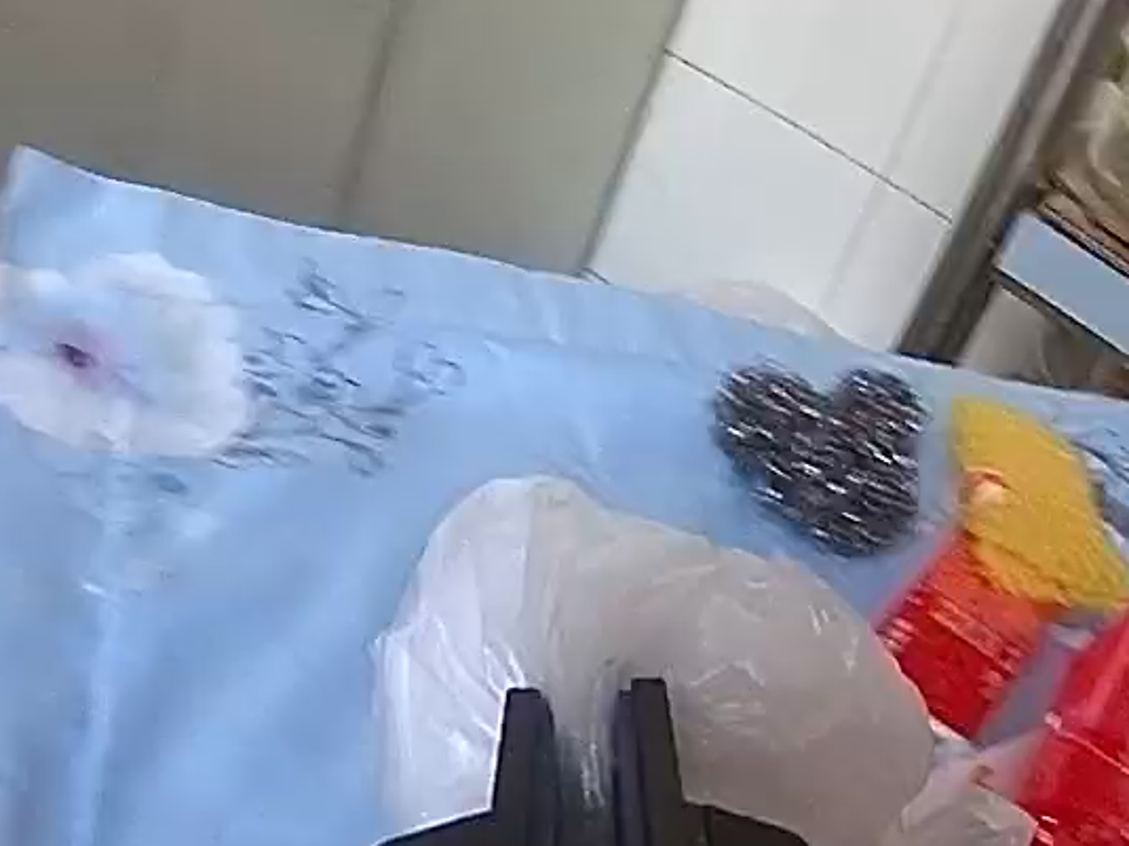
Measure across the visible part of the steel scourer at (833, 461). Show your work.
Actual size ≈ 6.1 cm
Endpoints: (723, 455), (921, 467)
Size in the image = √((921 - 723)² + (467 - 455)²) = 198 px
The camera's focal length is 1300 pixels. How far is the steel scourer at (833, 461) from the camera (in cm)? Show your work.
Distance = focal length · actual size / size in the image = 1300 · 6.1 / 198 = 40.1 cm
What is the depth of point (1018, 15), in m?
0.999
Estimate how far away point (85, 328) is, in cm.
34.6
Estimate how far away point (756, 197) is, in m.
1.207
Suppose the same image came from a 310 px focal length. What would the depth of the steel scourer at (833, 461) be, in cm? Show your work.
Distance = focal length · actual size / size in the image = 310 · 6.1 / 198 = 9.6 cm
